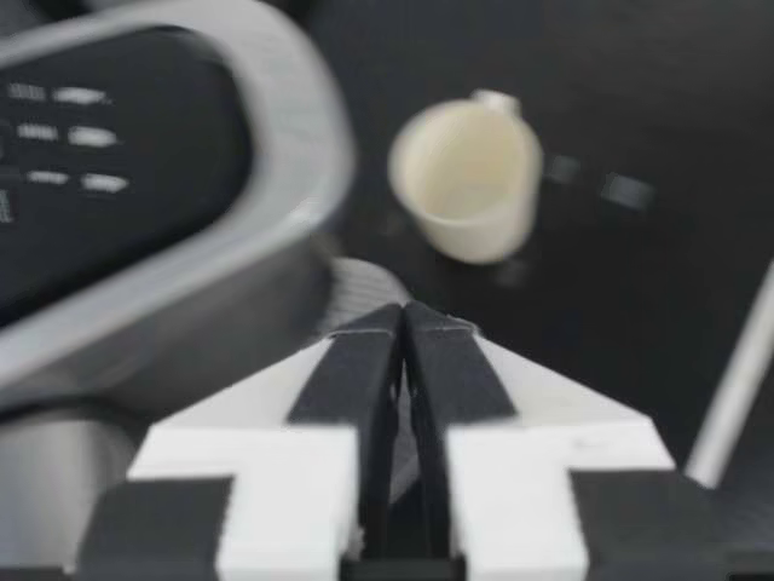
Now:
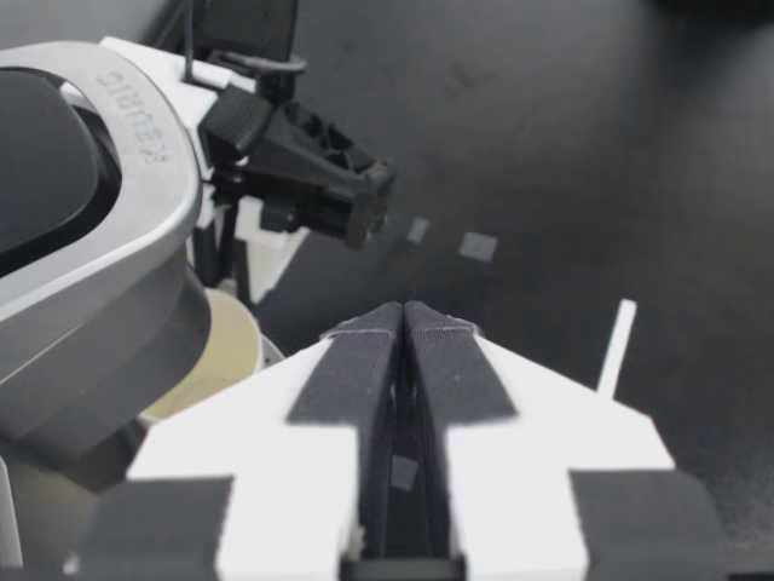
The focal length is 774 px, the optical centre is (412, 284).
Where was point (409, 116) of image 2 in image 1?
[556, 37]
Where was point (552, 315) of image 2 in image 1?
[699, 273]
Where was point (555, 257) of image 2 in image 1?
[709, 208]
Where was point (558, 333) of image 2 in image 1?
[704, 294]
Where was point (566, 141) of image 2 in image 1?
[735, 73]
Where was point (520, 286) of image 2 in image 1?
[666, 238]
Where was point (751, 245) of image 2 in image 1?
out of view
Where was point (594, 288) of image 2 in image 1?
[751, 247]
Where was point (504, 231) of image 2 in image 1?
[654, 175]
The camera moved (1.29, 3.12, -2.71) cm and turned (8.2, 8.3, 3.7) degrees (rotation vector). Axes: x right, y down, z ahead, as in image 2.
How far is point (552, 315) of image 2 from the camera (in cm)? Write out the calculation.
In image 1: (699, 273)
Lens distortion: small
With the camera's turn undone = (699, 273) rotated by (-8.2, -8.3, -3.7) degrees = (581, 368)
Parallax in y = 368 − 315 = 53 px
Pixels from centre = 368 − 284 = 84 px
Depth = (focal length × move down − pixels from centre × move ahead) ÷ parallax = (774 × 3.12 − 84 × (-2.71)) ÷ 53 = (2414.88 − (-227.64)) ÷ 53 = 2642.52 ÷ 53 = 49.9 cm
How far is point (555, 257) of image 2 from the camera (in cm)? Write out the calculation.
In image 1: (709, 208)
Lens distortion: small
With the camera's turn undone = (709, 208) rotated by (-8.2, -8.3, -3.7) degrees = (583, 305)
Parallax in y = 305 − 257 = 48 px
Pixels from centre = 305 − 284 = 21 px
Depth = (focal length × move down − pixels from centre × move ahead) ÷ parallax = (774 × 3.12 − 21 × (-2.71)) ÷ 48 = (2414.88 − (-56.91)) ÷ 48 = 2471.79 ÷ 48 = 51.5 cm
